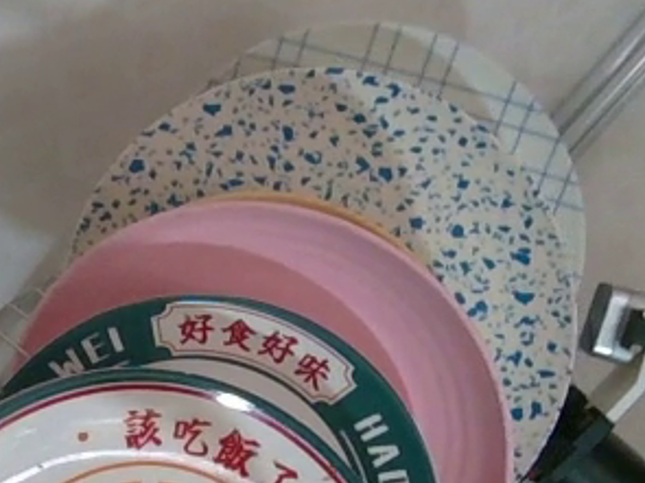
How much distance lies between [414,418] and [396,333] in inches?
1.41

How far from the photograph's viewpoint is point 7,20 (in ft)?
1.499

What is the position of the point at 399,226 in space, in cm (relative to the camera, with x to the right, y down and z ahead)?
(3.6, -0.7, 43.2)

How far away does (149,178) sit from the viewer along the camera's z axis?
1.397ft

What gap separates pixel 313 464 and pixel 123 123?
0.328 metres

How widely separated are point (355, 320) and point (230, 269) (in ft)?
0.172

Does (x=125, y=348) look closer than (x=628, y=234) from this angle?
Yes

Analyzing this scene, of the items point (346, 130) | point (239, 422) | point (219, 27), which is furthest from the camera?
point (219, 27)

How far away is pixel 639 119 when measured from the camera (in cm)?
83.6

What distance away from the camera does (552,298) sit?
1.409ft

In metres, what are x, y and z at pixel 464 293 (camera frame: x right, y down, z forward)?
(0.068, 0.026, 0.435)

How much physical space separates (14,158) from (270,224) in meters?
0.262

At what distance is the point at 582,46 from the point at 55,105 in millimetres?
488

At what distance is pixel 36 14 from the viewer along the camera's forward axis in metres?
0.464

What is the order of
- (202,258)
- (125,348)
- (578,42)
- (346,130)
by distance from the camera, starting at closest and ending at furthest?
(125,348)
(202,258)
(346,130)
(578,42)

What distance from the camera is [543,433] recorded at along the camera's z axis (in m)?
0.431

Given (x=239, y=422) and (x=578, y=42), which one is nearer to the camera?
(x=239, y=422)

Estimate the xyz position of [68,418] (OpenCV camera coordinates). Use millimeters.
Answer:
(-80, 56, 260)

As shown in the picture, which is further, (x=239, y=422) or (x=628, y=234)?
(x=628, y=234)

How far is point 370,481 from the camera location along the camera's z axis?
323 mm

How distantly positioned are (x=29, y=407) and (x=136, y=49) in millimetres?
316

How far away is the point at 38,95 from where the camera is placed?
0.498m

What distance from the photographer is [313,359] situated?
1.046 feet
